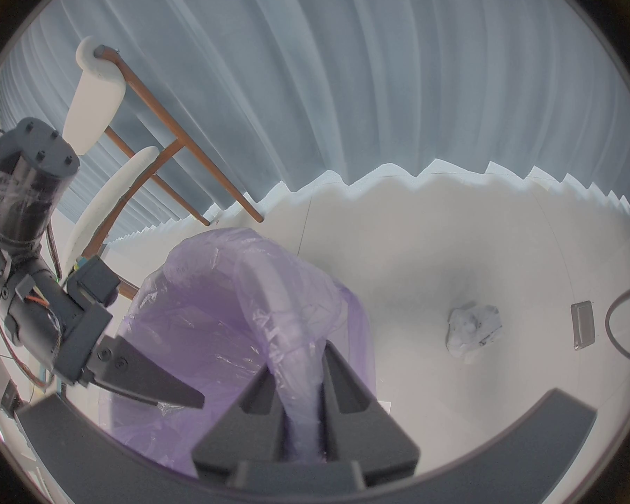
[request] Tell me how far into the scene the spot at pixel 291,243 sits, measured from the camera. Use cm.
[reply] 54.4 centimetres
[request] Depth estimate for the spot at pixel 220,102, please. Use cm.
[reply] 39.1 centimetres
[request] From where this photo was taken, how far away is the spot at pixel 431,401, in cm?
[reply] 24.1 centimetres
[request] Is the spot at pixel 442,173 less than 100 centimetres out from the lens? Write 1 for yes and 0 for no.
[reply] 1
[request] I'd like the distance from the camera to the spot at pixel 445,339. Use cm.
[reply] 29.5 centimetres
